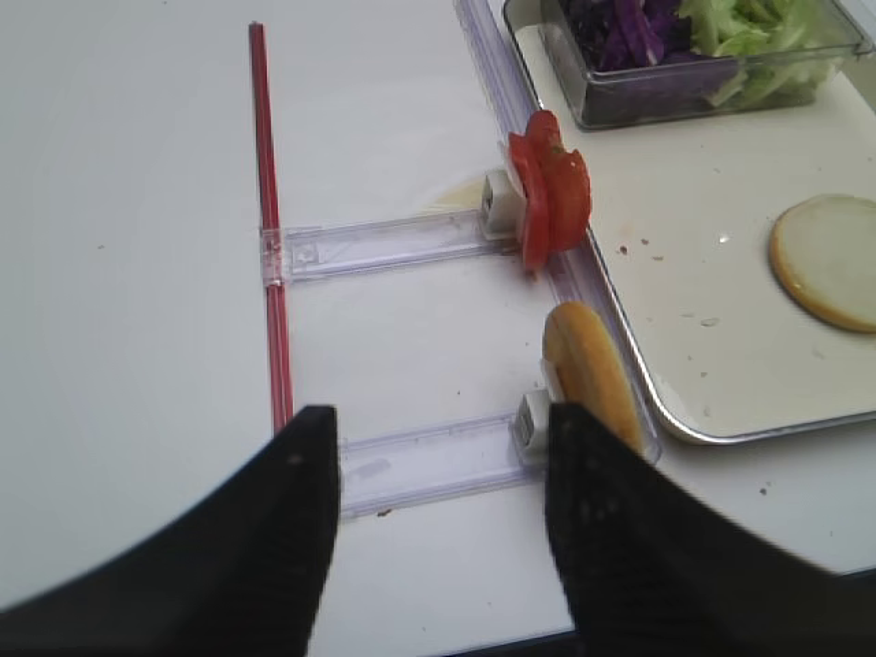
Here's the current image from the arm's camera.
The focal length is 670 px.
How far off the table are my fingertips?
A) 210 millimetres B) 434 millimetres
A
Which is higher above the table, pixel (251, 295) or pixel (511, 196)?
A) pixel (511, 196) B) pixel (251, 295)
A
